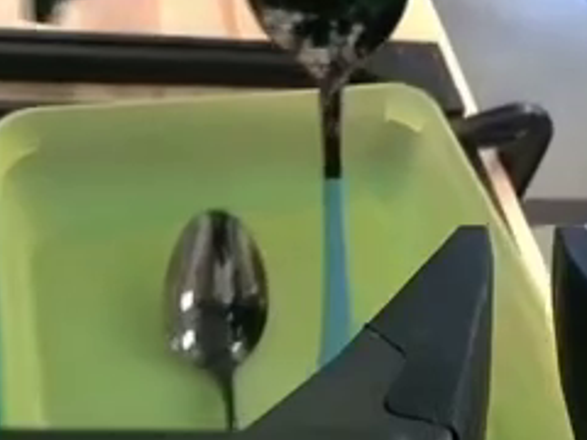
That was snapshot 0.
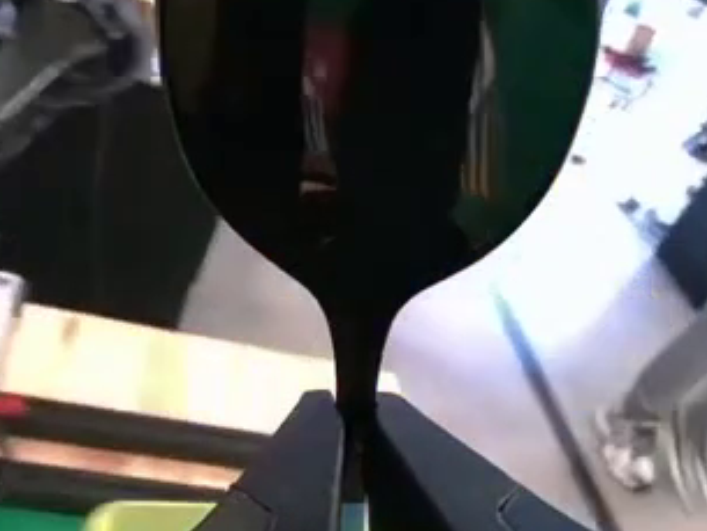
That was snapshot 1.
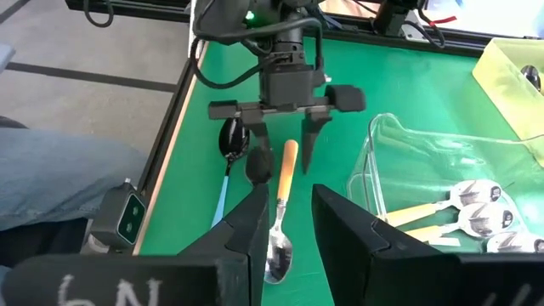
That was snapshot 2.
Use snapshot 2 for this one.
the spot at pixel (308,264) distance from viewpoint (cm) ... 29.9
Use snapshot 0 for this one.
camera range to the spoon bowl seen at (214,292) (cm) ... 34.2
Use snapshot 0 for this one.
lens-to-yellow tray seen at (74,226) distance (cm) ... 37.9
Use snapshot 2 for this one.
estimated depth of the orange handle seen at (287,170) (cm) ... 35.3
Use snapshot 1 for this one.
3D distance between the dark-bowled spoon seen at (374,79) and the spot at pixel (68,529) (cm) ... 42.0
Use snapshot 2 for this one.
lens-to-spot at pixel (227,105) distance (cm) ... 31.5
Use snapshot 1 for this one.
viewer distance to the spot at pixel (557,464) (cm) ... 204.2
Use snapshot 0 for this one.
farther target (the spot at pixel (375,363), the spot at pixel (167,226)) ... spot at pixel (167,226)
